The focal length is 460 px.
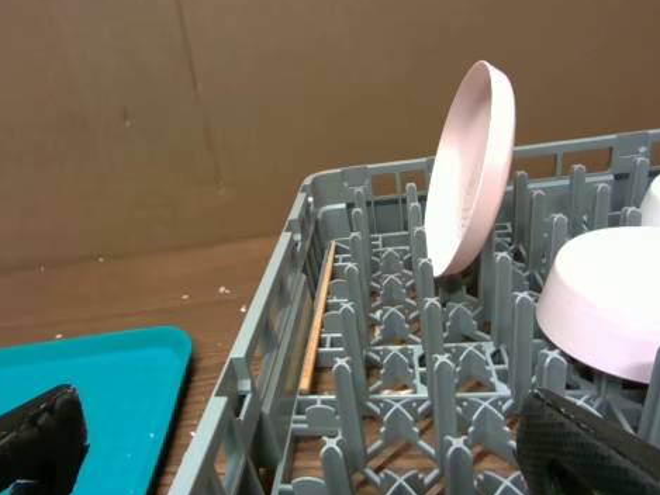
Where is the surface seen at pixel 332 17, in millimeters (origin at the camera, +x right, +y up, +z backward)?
(3, 266, -524)

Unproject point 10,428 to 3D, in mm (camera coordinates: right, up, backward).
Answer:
(-52, -29, -70)

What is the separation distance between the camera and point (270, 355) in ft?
0.98

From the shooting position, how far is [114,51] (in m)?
0.54

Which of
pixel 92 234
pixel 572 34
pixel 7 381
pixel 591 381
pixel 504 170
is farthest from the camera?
pixel 92 234

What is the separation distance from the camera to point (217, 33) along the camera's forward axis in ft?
1.74

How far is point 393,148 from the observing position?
0.59 metres

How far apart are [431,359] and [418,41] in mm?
395

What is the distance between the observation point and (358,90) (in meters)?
0.56

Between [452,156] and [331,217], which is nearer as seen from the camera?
[452,156]

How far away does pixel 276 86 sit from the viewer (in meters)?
0.56

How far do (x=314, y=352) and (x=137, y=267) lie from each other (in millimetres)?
360

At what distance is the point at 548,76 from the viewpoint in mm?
558

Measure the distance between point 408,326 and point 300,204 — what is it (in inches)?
6.18

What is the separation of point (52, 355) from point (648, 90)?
2.401 ft

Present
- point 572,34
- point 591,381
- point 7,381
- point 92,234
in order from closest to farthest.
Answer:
point 591,381 < point 7,381 < point 572,34 < point 92,234

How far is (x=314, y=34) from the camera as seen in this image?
0.53 metres

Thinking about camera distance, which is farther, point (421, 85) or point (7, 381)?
point (421, 85)

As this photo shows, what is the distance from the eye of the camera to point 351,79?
554 mm

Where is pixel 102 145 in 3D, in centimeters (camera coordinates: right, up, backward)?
(-30.6, 13.7, -58.9)

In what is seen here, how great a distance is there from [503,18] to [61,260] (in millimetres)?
683

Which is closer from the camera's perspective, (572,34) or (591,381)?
(591,381)

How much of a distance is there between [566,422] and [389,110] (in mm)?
530
